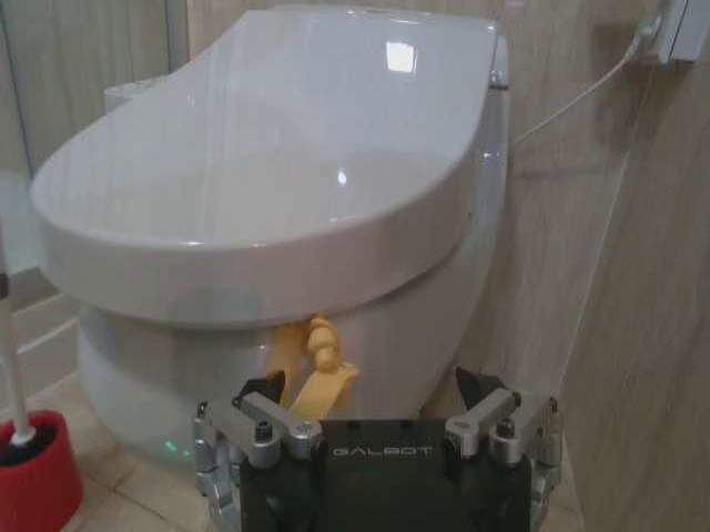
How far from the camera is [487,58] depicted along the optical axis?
38.3 cm

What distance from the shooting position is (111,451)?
56.3 centimetres

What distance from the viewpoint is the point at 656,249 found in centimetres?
53.6

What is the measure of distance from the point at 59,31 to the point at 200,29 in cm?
27.3

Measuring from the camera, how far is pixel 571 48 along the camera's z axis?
0.636 m

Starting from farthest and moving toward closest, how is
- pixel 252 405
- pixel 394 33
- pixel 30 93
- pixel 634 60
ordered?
pixel 30 93 → pixel 634 60 → pixel 394 33 → pixel 252 405

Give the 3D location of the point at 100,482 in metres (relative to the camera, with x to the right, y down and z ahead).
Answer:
(-0.379, 0.228, 0.523)

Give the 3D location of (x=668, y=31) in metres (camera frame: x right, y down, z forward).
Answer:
(0.470, -0.278, 0.547)

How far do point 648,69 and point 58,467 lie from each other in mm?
1016

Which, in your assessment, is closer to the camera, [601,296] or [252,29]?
[252,29]

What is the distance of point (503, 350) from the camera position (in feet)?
2.514

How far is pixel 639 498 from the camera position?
18.25 inches

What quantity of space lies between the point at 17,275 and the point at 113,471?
415mm

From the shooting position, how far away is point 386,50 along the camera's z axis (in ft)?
1.358

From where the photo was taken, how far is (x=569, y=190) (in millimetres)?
666

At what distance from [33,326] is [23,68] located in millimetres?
381

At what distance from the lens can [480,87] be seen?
35.6 centimetres

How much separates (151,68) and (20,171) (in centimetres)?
33.7

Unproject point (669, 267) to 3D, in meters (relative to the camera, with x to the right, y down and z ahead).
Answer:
(0.431, -0.007, 0.498)

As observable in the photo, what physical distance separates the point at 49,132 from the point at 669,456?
1140mm

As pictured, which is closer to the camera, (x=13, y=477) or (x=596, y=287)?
(x=13, y=477)

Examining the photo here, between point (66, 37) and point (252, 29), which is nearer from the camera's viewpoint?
point (252, 29)

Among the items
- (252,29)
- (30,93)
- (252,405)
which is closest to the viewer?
(252,405)
